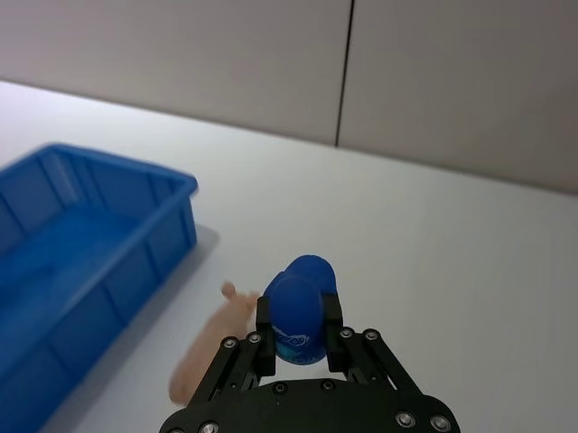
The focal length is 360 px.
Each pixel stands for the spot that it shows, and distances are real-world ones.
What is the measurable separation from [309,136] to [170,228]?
0.28 meters

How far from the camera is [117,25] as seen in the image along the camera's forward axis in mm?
514

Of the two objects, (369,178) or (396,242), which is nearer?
(396,242)

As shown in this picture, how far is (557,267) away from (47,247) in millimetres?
498

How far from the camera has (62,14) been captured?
532 millimetres

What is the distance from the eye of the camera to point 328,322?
15.8cm

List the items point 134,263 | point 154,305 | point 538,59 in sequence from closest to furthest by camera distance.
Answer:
point 134,263, point 154,305, point 538,59

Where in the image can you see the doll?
(213,348)

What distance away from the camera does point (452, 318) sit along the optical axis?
29.8 centimetres

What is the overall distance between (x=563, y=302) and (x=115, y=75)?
0.66 m

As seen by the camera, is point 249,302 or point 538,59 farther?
point 538,59

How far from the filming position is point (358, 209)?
404mm

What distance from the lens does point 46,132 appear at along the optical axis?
0.52m

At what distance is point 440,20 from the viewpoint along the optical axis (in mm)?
372

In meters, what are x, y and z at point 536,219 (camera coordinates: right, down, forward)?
(0.279, 0.003, 0.394)

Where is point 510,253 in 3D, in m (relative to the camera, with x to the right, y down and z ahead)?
(0.226, 0.037, 0.358)

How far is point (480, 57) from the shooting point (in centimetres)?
37.8

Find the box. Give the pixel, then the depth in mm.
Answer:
[91, 244], 351 mm

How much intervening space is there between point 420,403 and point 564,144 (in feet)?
1.40
